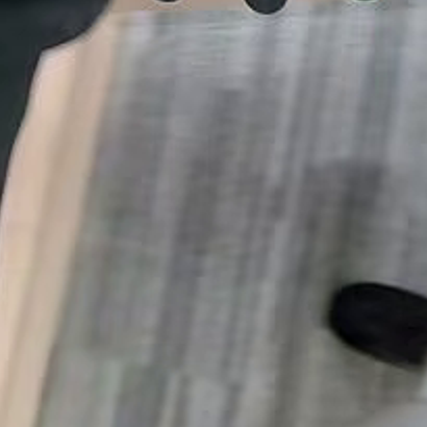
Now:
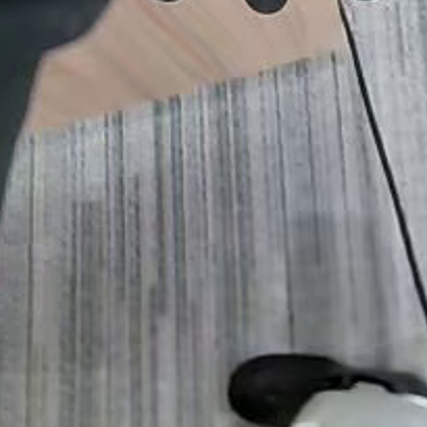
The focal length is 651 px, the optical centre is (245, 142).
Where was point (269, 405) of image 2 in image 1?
[371, 333]
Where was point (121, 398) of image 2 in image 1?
[222, 289]
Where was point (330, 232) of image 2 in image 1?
out of view
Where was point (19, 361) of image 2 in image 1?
[131, 232]
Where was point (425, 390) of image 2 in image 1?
out of view
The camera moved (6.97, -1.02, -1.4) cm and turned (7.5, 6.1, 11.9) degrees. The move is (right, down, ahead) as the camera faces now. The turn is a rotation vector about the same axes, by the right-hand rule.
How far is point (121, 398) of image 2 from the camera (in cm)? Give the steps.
In image 1: (222, 289)
Lens distortion: small
Without the rotation = (222, 289) rotated by (-7.5, -6.1, -11.9) degrees = (192, 392)
Shift in x = 192 - 121 = 71 px
Pixels from centre = 192 - 245 = -53 px
Depth = (focal length · move right - pixels from centre · move ahead) / shift = (651 · 6.97 - (-53) · (-1.4)) / 71 = (4537.47 - 74.2) / 71 = 4463.27 / 71 = 62.9 cm
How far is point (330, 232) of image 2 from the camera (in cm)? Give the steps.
In image 1: out of view, so can't triangulate
Depth by eye ≈ 64.1 cm
